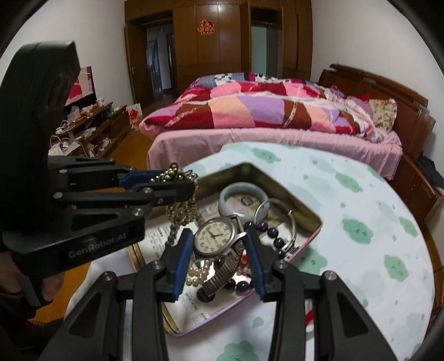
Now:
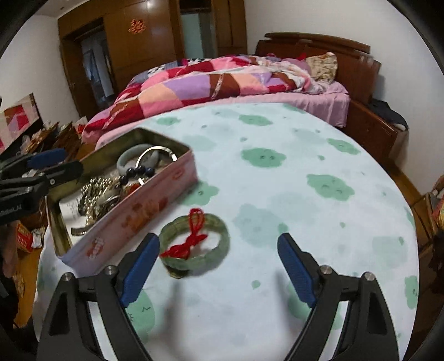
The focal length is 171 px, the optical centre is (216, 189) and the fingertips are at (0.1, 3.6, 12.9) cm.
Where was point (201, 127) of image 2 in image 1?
[303, 176]
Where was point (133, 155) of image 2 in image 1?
[235, 192]
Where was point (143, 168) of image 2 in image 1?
[266, 227]
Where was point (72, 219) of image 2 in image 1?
[155, 256]
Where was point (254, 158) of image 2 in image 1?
[352, 230]
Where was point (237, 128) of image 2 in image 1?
[335, 188]
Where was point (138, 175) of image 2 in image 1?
[258, 233]
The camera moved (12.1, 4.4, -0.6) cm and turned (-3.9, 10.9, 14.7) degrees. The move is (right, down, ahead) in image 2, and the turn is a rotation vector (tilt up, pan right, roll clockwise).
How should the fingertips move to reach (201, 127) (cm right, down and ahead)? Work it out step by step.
Same point in image 1: (303, 176)
Lens distortion: too large to triangulate
Estimated depth ≈ 31.5 cm
Right of the camera ≈ -3.0 cm
Down from the camera ≈ -12.1 cm
Offset = (right, down, depth) − fingertips = (-3.0, -12.1, 31.5) − (0.1, 3.6, 12.9) = (-3.1, -15.7, 18.6) cm
Between the fingers? no
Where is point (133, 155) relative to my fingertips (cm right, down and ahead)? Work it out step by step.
Same point in image 1: (235, 192)
Lens distortion: too large to triangulate
Estimated depth ≈ 26.5 cm
Right of the camera ≈ -14.3 cm
Down from the camera ≈ -5.9 cm
Offset = (right, down, depth) − fingertips = (-14.3, -5.9, 26.5) − (0.1, 3.6, 12.9) = (-14.4, -9.5, 13.6) cm
Between the fingers? no
